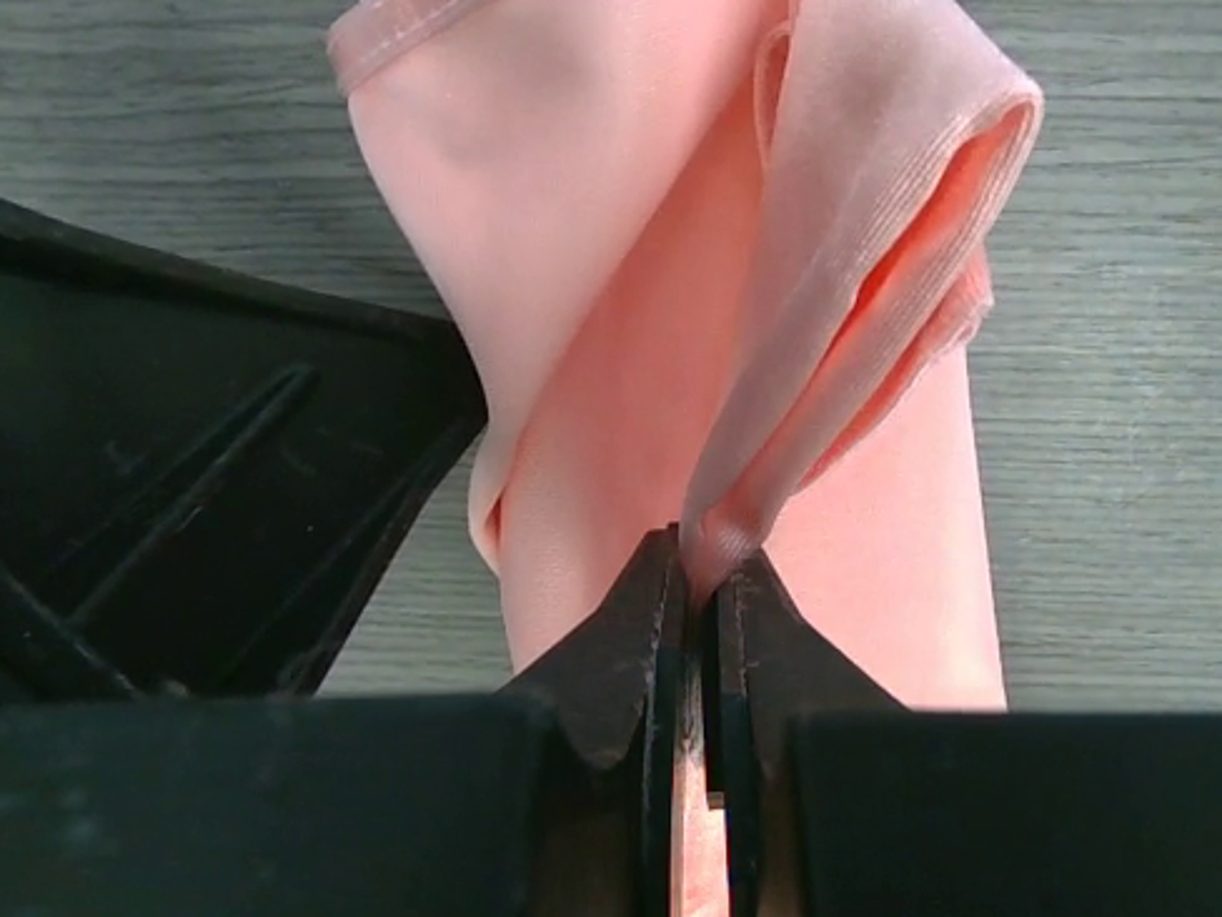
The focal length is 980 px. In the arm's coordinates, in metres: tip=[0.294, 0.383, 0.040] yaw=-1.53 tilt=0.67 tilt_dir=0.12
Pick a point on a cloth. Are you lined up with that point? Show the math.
Cloth: at (697, 146)
Spot straight below the gripper: (706, 565)
Gap right in the picture ≈ -0.003 m
Gap up in the picture ≈ 0.062 m
Picture right, in the arm's axes = (cos(yaw), sin(yaw)) = (cos(-1.53), sin(-1.53)) = (0.041, -0.999)
Picture up, in the arm's axes = (-sin(yaw), cos(yaw)) = (0.999, 0.041)
Move = gap right * picture right + gap up * picture up = -0.003 * (0.041, -0.999) + 0.062 * (0.999, 0.041) = (0.062, 0.006) m
Target = tip + move = (0.294, 0.383) + (0.062, 0.006) = (0.356, 0.389) m
Distance to move = sqrt(0.062^2 + 0.006^2) = 0.062 m
Lined up (within 0.02 m)? 0.062 >= 0.02, so no
